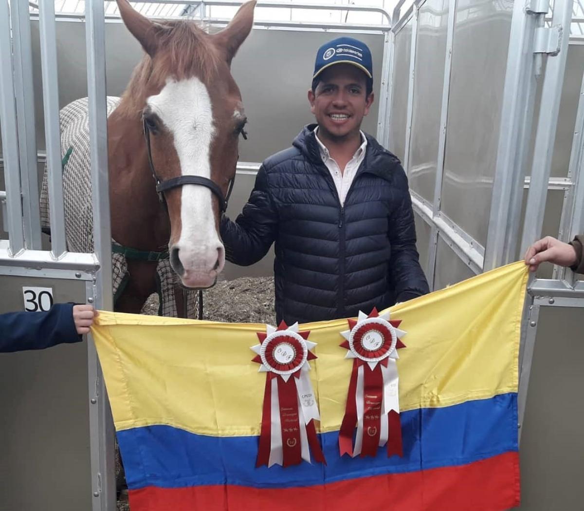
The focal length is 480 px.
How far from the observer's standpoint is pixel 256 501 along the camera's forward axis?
1405mm

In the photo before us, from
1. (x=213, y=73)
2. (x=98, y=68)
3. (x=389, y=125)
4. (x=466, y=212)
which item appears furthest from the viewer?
(x=389, y=125)

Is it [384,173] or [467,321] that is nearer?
[467,321]

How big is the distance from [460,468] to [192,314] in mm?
1664

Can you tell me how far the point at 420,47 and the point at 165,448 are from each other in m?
2.90

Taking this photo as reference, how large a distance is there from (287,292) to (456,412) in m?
0.71

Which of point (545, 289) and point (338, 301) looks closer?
point (545, 289)

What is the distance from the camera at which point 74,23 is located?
448 centimetres

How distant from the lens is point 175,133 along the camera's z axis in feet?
5.01

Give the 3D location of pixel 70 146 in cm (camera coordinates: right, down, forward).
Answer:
(-124, -61, 271)

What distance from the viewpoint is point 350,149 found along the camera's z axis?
5.75 feet

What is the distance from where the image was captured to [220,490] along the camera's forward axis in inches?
54.8

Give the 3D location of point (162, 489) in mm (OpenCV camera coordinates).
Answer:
(-364, 658, 1361)

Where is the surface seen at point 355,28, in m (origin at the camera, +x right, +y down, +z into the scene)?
(0.60, -2.12, 4.52)

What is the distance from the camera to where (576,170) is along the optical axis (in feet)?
4.70

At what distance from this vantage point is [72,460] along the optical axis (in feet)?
4.95

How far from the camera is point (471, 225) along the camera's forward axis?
2.00 m

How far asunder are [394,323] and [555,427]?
2.15 feet

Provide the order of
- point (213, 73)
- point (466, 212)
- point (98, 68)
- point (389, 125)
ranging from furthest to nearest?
point (389, 125) → point (466, 212) → point (213, 73) → point (98, 68)

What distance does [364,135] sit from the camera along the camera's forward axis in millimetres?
1799

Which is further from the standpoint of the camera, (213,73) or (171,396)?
(213,73)

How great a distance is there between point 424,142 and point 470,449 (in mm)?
2024

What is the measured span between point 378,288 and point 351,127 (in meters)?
0.59
